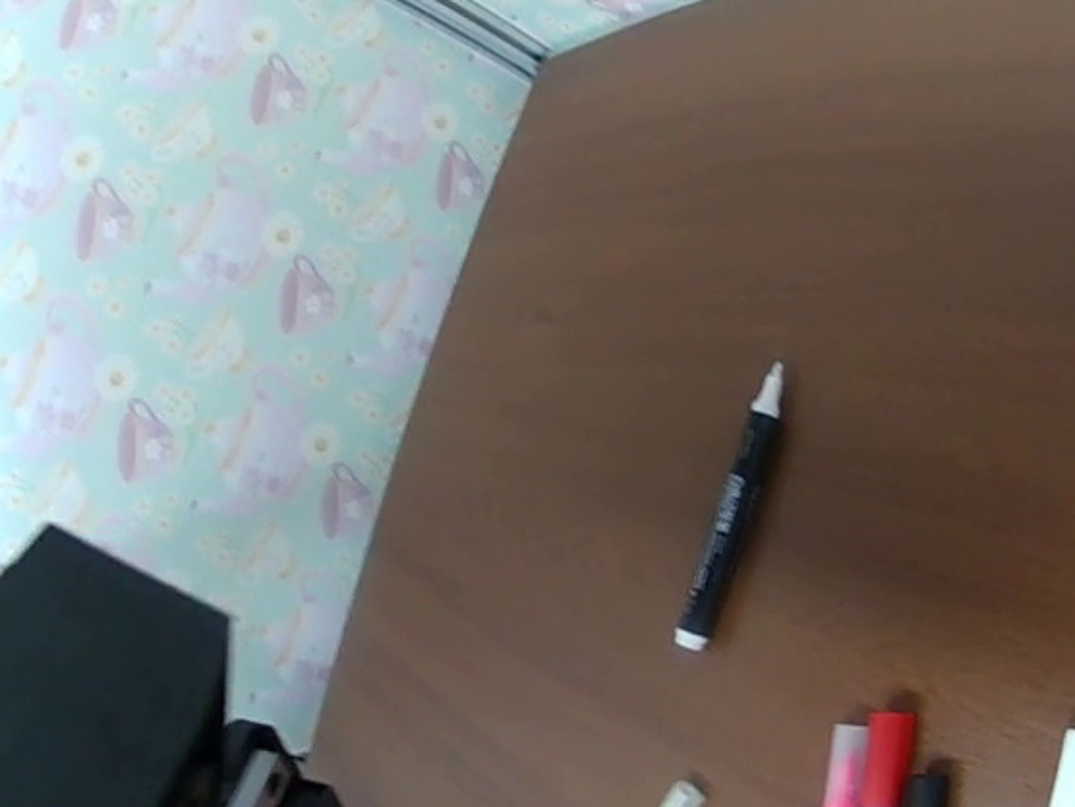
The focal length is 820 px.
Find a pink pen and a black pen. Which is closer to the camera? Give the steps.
Pink pen: pixel (849, 738), depth ≈ 29.5 cm
Black pen: pixel (704, 602), depth ≈ 36.8 cm
Compare the depths: 29.5 < 36.8
Closer to the camera: pink pen
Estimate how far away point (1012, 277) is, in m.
0.296
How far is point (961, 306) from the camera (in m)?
0.314
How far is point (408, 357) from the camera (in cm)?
72.8
